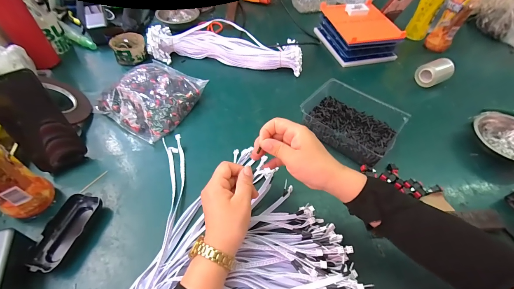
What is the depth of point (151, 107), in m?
0.51
